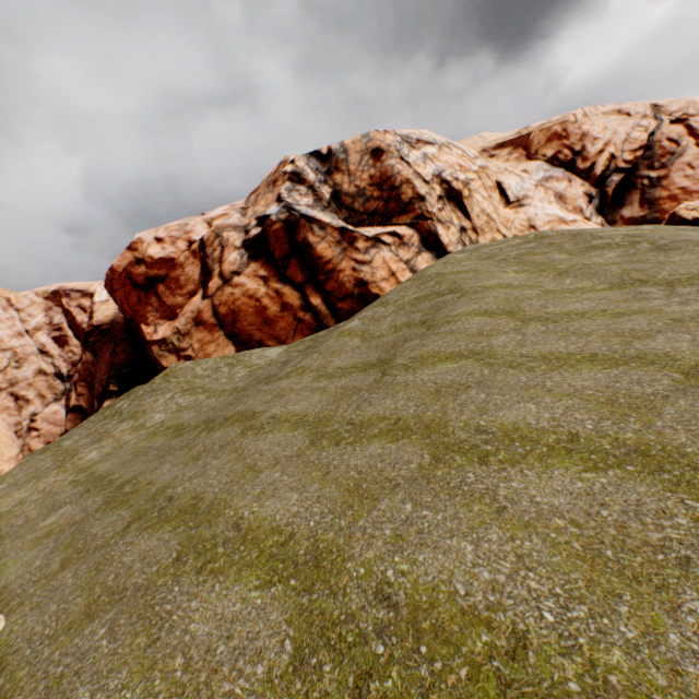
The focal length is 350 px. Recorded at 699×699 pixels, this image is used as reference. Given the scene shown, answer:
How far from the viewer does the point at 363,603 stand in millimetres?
3539

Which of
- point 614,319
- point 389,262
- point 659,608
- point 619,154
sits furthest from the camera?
point 619,154

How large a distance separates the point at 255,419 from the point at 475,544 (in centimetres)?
775

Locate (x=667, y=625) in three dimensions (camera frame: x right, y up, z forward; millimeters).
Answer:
(2389, -2070, 2623)

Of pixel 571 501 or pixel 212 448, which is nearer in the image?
pixel 571 501

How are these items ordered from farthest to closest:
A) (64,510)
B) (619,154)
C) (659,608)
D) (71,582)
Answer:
(619,154), (64,510), (71,582), (659,608)

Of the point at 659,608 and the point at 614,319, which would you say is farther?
the point at 614,319

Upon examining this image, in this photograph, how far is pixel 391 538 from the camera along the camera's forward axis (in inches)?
166

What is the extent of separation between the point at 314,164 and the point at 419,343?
21059 millimetres

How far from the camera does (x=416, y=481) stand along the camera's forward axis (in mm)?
5082

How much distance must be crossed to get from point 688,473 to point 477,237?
2567 centimetres

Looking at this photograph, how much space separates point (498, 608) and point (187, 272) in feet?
91.1

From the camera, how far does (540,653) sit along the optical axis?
266 cm

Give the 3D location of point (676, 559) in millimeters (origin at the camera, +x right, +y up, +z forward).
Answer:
(2857, -1836, 3053)

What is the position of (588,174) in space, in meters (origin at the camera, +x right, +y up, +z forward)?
(24.03, 17.65, 35.19)

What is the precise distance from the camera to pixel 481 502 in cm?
425

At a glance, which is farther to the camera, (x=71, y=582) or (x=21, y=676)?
(x=71, y=582)

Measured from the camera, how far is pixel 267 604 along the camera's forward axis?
3.93 m

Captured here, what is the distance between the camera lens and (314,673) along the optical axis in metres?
3.07

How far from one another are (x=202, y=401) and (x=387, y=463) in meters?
14.8

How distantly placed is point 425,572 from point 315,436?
4.52m

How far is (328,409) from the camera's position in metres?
9.12

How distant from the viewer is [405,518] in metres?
4.45
